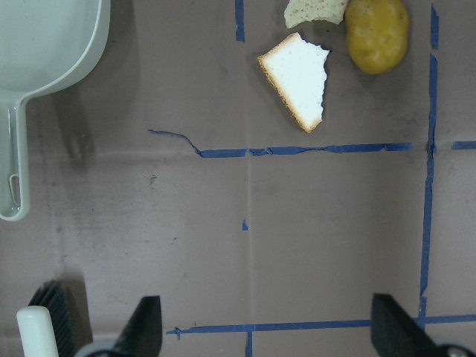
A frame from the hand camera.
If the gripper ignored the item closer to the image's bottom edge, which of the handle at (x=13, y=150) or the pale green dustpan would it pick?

the pale green dustpan

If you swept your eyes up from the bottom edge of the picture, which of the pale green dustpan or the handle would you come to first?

the handle

